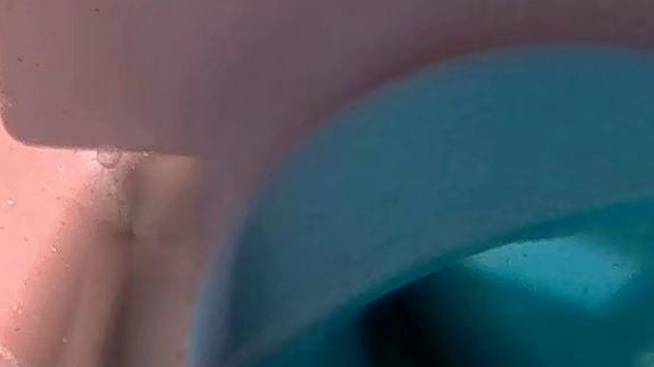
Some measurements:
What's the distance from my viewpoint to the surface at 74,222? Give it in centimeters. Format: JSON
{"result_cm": 13.0}
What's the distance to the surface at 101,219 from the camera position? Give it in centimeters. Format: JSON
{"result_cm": 13.1}
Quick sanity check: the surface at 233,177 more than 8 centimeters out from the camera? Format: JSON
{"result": true}
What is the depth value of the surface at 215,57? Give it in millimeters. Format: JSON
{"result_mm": 122}
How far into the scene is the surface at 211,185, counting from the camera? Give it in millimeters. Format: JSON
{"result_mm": 131}
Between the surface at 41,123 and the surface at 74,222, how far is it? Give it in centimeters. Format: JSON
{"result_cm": 2.0}
